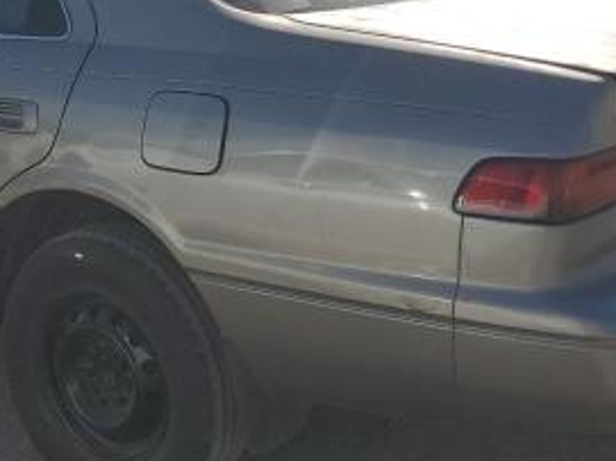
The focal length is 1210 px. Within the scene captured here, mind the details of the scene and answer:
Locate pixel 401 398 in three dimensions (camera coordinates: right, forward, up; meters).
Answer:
(0.20, 2.75, -0.36)

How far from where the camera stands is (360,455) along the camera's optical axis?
3561 mm

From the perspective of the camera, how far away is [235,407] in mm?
2944

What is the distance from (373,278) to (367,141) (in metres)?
0.29

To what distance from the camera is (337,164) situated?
2.62 m

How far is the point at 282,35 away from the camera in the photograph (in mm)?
2759

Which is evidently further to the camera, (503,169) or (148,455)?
(148,455)

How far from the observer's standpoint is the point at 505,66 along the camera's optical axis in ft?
8.42

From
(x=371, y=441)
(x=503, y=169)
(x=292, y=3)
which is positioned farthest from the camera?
(x=371, y=441)

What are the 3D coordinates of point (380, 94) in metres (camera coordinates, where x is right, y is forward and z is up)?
(0.15, 2.61, 0.29)

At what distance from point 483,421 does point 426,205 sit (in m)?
0.50

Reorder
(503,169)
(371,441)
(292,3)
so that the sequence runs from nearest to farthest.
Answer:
(503,169)
(292,3)
(371,441)

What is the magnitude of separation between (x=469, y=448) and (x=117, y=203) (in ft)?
4.46

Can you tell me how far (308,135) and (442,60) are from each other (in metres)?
0.33

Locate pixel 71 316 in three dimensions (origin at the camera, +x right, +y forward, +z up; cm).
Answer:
(-61, 313, -23)

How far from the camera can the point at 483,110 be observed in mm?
2527

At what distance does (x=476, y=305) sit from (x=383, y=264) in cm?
21

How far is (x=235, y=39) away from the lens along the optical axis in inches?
110

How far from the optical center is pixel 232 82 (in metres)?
2.75

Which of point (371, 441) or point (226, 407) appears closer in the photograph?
point (226, 407)

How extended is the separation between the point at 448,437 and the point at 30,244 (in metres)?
1.35

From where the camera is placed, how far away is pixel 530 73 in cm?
255

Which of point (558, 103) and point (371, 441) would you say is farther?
point (371, 441)
